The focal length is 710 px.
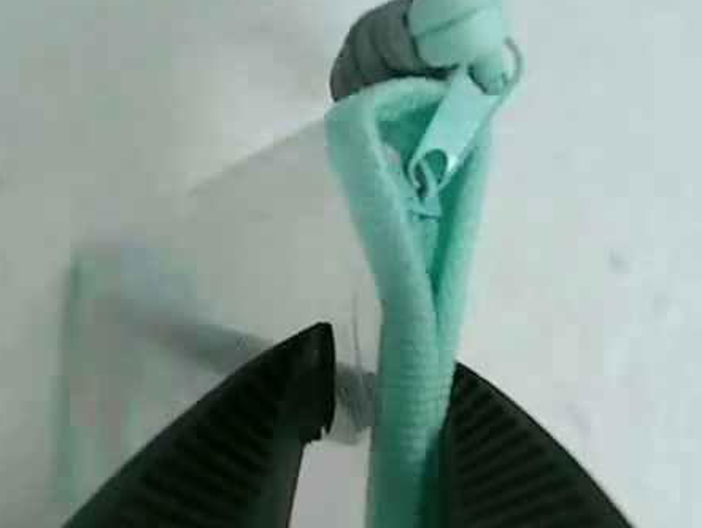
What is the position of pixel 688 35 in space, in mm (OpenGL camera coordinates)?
(130, 88, -269)

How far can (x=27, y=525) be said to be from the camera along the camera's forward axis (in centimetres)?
28.9

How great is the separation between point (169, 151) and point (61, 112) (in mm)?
44

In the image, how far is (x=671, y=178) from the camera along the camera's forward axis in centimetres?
27.2

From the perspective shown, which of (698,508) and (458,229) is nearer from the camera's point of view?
(458,229)

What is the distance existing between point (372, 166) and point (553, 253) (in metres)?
0.177

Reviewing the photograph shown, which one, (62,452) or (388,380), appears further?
(62,452)

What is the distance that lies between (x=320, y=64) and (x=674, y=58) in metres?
0.137

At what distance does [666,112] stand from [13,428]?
11.05 inches

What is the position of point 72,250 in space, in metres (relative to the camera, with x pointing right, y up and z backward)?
(-0.107, 0.005, -0.283)

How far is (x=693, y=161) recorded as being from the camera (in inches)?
10.69

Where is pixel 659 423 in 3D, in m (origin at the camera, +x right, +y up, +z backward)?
(0.122, -0.063, -0.278)

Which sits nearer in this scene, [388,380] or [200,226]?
[388,380]

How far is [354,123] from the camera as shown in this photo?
0.117 metres

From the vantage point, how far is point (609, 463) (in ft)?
0.916

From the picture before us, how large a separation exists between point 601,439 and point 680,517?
0.145ft

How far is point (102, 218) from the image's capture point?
0.282m

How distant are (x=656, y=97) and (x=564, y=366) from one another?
0.110 metres

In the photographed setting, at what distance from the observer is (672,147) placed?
27.1cm

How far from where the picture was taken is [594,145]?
272 mm

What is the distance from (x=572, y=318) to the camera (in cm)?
27.7
